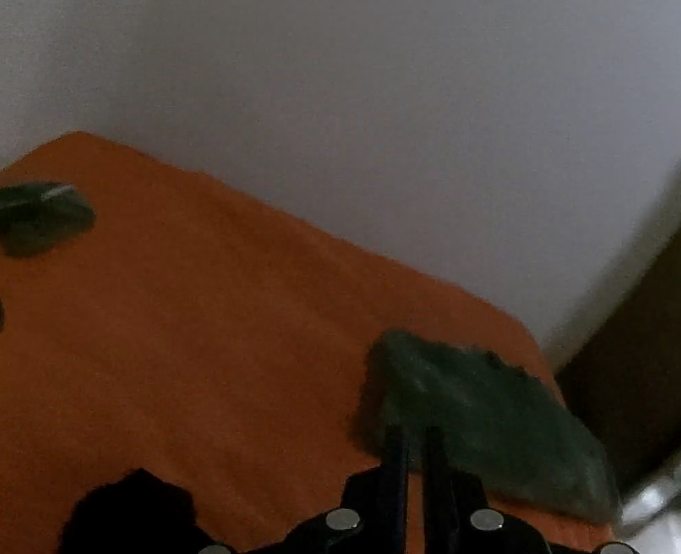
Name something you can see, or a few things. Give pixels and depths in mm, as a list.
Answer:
- folded dark green cloth (486, 430): 640 mm
- bed (178, 341): 587 mm

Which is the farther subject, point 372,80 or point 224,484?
point 372,80

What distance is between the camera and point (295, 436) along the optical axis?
541mm

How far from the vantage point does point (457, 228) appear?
1249 mm

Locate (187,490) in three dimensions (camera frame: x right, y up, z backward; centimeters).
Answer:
(-18.0, -22.8, -40.5)

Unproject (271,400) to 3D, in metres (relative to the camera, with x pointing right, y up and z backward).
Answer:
(-0.101, -0.172, -0.577)

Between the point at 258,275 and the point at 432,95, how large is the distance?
2.251 ft

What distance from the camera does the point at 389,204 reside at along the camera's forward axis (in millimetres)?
1218

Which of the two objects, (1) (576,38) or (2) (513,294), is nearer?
(1) (576,38)

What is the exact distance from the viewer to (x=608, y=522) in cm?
59.4

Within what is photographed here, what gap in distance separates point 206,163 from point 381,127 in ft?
1.667

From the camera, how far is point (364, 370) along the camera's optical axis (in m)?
0.727

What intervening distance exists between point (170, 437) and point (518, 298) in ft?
4.097

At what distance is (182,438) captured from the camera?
0.459 m

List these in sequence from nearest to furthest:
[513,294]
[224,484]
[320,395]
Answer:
[224,484], [320,395], [513,294]

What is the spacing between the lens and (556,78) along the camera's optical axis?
39.95 inches

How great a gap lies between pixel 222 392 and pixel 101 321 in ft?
0.685

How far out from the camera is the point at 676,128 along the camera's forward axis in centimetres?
105.3
